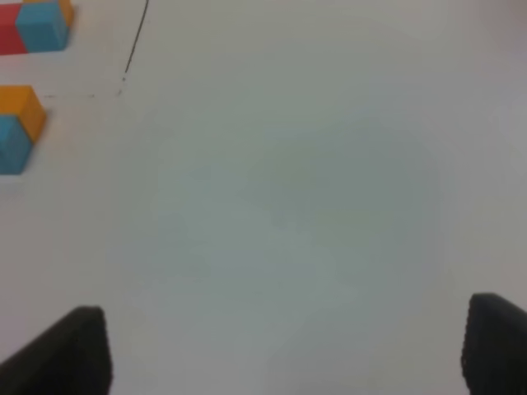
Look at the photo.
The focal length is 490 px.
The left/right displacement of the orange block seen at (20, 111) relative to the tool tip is 20 centimetres left.
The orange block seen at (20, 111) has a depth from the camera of 40 centimetres.
